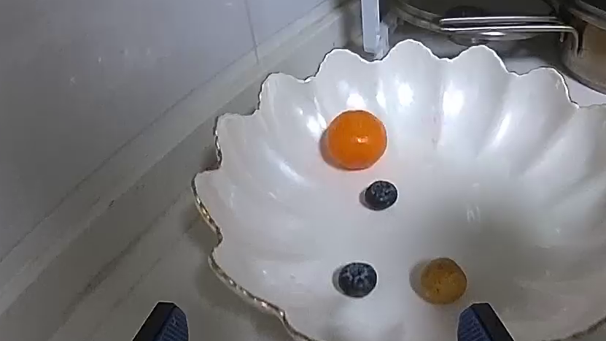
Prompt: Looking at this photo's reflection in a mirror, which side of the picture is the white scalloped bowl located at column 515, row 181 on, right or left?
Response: left

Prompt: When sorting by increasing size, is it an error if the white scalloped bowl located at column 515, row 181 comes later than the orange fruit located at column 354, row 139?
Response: no

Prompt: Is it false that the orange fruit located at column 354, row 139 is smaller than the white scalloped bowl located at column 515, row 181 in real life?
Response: no

